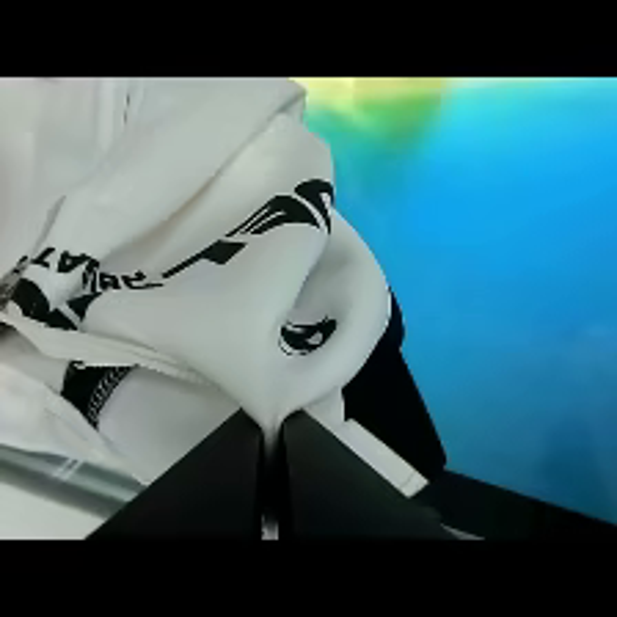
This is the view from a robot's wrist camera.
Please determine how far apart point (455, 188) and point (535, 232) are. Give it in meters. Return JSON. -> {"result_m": 0.05}
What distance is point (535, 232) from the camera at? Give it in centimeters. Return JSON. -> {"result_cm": 38}
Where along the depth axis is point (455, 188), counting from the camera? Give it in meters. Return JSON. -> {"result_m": 0.38}
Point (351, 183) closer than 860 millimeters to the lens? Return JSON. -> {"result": true}
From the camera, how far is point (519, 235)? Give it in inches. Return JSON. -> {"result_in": 15}
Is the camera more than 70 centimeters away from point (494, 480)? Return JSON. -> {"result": false}
